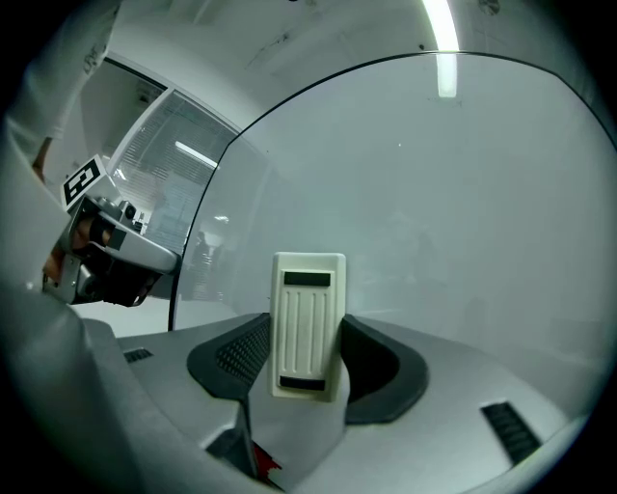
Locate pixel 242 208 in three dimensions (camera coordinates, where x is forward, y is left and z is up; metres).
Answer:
(0.257, 0.126, 0.068)

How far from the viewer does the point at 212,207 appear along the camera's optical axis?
1.232 feet

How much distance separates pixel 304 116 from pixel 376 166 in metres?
0.23

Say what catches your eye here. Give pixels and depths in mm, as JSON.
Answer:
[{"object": "eraser", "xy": [307, 324], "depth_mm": 93}]

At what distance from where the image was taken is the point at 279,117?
0.32m

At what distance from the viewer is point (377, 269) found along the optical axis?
0.11 meters

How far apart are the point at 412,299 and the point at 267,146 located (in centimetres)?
36.9

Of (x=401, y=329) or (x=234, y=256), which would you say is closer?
(x=401, y=329)

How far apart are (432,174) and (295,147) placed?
0.21 meters

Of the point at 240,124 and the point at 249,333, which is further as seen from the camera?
the point at 240,124

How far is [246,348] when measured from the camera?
0.214 feet

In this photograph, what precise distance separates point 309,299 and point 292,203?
0.13 m

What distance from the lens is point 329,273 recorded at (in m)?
0.10

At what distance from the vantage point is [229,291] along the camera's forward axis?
212 mm

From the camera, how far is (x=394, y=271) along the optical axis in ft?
0.33

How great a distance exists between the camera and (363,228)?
12.4 centimetres

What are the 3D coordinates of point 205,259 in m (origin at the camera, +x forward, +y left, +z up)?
(0.305, 0.248, -0.034)

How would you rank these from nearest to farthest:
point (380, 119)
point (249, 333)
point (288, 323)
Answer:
point (249, 333) → point (288, 323) → point (380, 119)
